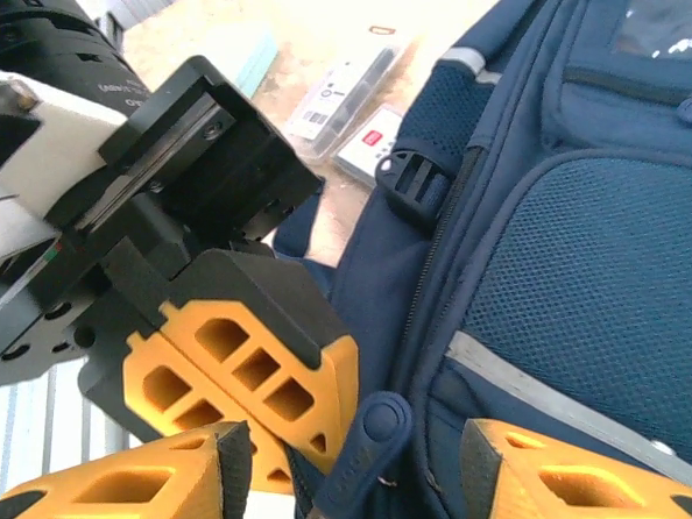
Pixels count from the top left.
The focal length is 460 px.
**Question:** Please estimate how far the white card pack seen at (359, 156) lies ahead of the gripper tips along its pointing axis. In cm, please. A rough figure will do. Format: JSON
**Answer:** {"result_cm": 24}

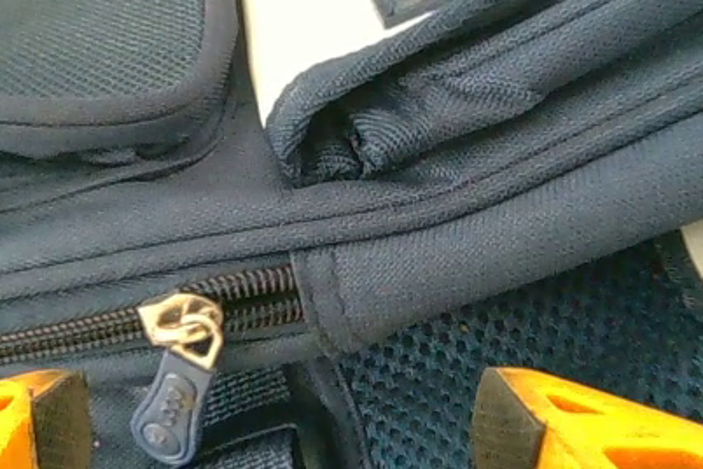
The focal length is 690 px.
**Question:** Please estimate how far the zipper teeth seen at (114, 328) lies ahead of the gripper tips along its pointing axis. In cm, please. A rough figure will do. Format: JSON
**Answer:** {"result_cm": 3}

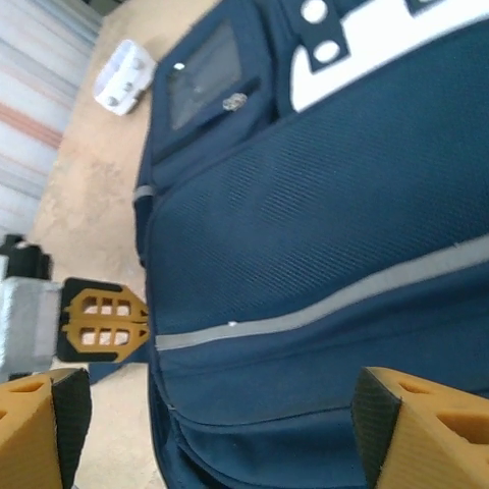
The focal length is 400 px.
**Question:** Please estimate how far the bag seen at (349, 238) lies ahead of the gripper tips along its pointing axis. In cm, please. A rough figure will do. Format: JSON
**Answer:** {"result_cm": 9}

